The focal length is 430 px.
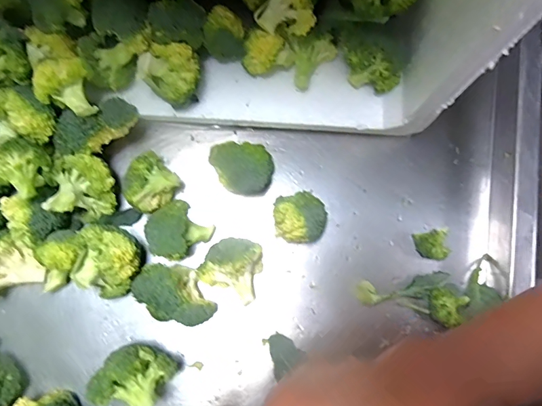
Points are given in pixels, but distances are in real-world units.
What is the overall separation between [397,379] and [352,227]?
198mm

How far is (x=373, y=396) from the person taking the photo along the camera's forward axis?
249 mm

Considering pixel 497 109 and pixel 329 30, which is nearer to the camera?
pixel 329 30

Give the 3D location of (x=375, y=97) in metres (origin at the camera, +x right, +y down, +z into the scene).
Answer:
(0.101, -0.102, 0.420)

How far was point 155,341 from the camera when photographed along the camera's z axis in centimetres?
40.4

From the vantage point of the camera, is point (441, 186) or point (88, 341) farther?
point (441, 186)

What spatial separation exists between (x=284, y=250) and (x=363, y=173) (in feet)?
0.372

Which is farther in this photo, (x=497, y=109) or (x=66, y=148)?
(x=497, y=109)

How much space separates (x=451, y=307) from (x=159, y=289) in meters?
0.269

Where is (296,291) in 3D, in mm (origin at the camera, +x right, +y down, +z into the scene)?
(25, 86, 414)

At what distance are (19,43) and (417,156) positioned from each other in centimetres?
38.6

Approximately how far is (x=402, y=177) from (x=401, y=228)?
52mm

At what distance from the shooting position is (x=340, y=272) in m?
0.420

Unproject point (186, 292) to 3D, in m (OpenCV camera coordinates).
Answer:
(-0.075, 0.080, 0.379)

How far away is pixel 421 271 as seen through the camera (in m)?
0.428

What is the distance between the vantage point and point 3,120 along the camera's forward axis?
36.4 cm

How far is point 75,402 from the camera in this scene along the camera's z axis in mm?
385

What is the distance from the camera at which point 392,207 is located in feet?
1.426

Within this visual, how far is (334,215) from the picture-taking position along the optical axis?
0.432m

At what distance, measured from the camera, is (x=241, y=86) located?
41.8 centimetres

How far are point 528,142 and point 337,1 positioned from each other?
224 mm
